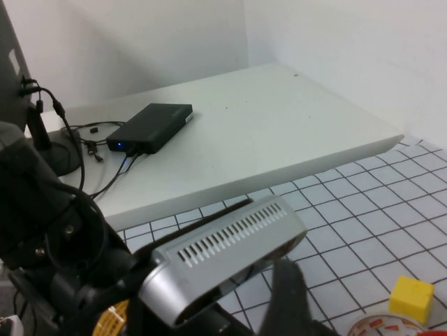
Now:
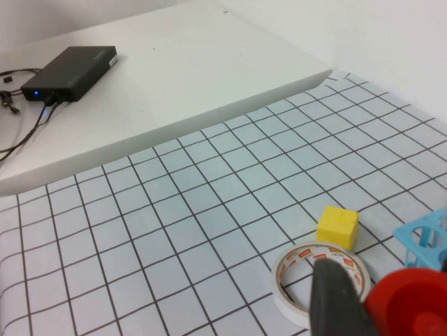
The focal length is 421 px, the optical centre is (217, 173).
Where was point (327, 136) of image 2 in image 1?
[399, 203]
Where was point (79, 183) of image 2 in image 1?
[153, 231]
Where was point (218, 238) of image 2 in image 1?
hidden
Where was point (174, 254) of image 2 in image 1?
[241, 310]
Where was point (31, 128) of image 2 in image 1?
[112, 176]
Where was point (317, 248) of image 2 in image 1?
[389, 319]
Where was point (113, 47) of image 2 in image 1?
[190, 105]
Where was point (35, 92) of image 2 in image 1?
[119, 144]
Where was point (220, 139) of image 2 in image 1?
[288, 198]
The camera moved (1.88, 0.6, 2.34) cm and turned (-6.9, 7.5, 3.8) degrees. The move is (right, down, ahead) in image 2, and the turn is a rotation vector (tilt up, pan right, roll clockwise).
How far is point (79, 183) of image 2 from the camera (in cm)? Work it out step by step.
Match in image 1: (153, 231)
Lens distortion: small
With the camera's turn undone = (153, 231) rotated by (6.9, -7.5, -3.8) degrees = (98, 187)
Disparity in x = 98 − 79 = 19 px
Pixels from centre = 98 − 217 = -119 px
Depth = (focal length × move right − pixels from centre × move ahead) ÷ disparity = (421 × 1.88 − (-119) × 2.34) ÷ 19 = (791.48 − (-278.46)) ÷ 19 = 1069.94 ÷ 19 = 56.3 cm
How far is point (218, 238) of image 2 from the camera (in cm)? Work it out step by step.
Match in image 1: hidden, so can't triangulate
Estimated depth ≈ 46.6 cm
